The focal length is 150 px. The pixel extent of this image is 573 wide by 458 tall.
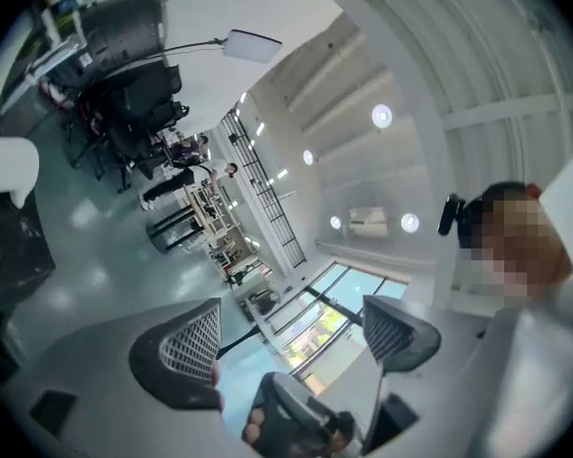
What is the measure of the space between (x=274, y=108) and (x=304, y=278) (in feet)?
27.45

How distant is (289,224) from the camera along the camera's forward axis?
7.30 meters

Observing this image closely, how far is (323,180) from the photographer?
7099 millimetres

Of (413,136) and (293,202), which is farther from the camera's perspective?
(293,202)

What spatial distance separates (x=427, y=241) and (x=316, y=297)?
4807mm

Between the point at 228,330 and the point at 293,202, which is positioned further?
the point at 293,202

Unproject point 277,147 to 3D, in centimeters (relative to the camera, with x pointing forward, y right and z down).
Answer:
(663.7, -47.3, -392.5)

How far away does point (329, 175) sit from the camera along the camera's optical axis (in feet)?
21.81

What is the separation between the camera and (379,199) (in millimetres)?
5113

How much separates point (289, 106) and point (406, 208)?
683.0 cm

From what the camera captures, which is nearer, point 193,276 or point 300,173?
point 193,276

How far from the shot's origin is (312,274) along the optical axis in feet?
21.98

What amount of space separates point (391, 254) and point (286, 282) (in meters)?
4.65

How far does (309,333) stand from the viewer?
15.847 ft

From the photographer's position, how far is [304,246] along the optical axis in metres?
7.83

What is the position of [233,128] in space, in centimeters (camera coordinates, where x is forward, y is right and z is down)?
(663.2, -278.9, -517.3)

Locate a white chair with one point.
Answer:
[0,167]

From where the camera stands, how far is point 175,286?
1.75m
